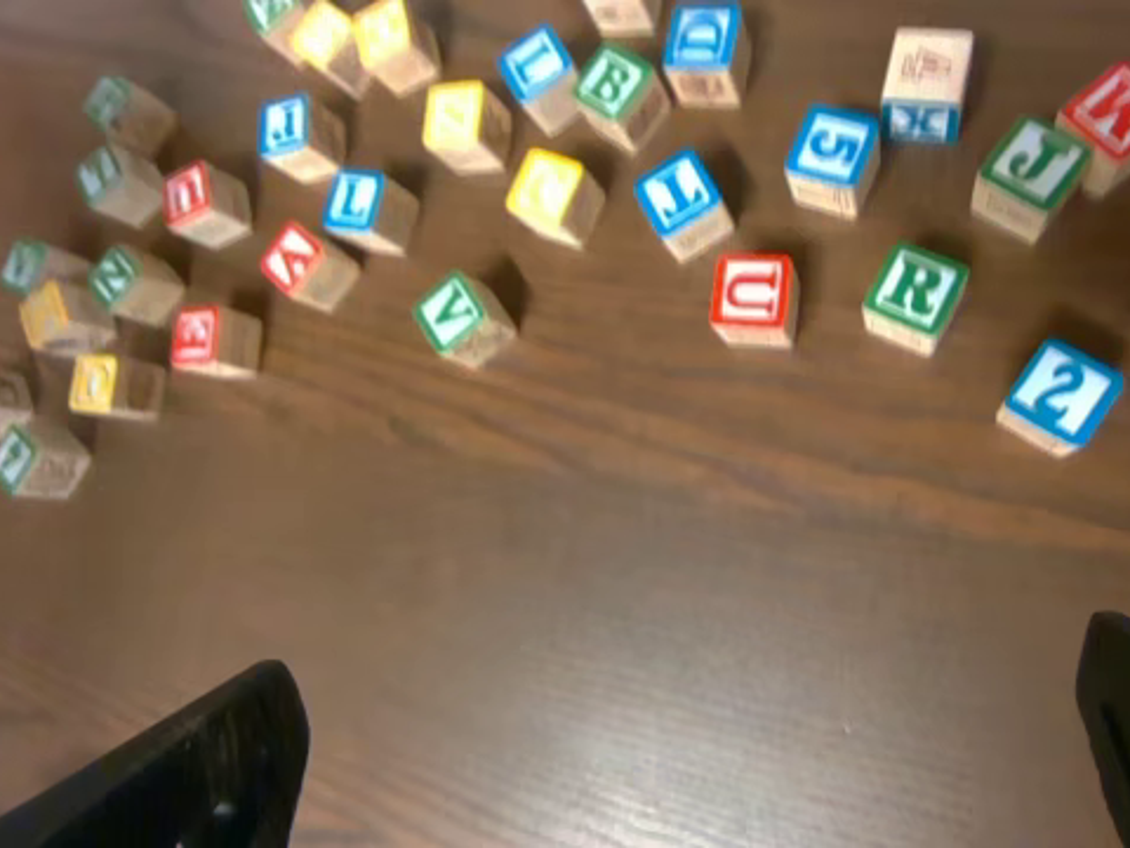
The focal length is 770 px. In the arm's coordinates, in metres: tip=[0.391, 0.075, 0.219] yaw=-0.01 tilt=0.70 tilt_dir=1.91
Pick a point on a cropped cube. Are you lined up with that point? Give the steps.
Cropped cube: pixel (836, 151)
Spot straight below the gripper: (822, 625)
Gap right in the picture ≈ 0.017 m
Gap up in the picture ≈ 0.183 m
Picture right, in the arm's axes = (cos(yaw), sin(yaw)) = (cos(-0.01), sin(-0.01)) = (1.000, -0.010)
Picture up, in the arm's axes = (-sin(yaw), cos(yaw)) = (0.010, 1.000)
Move = gap right * picture right + gap up * picture up = 0.017 * (1.000, -0.010) + 0.183 * (0.010, 1.000) = (0.019, 0.183) m
Target = tip + move = (0.391, 0.075) + (0.019, 0.183) = (0.410, 0.258) m
Distance to move = sqrt(0.019^2 + 0.183^2) = 0.184 m
Lined up (within 0.02 m)? 0.184 >= 0.02, so no
